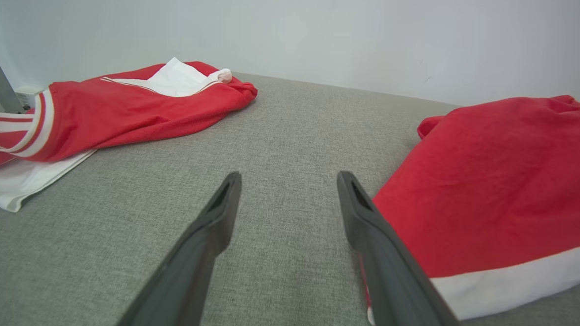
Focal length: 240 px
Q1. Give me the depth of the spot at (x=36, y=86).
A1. Roughly 68.2 centimeters from the viewpoint.

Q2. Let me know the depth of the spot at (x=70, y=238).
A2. It's about 15.6 centimeters away.

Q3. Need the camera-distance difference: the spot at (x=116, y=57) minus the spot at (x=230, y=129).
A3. It's 35.5 centimeters farther away.

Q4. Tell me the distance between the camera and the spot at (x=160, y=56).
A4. It's roughly 60.3 centimeters from the lens.

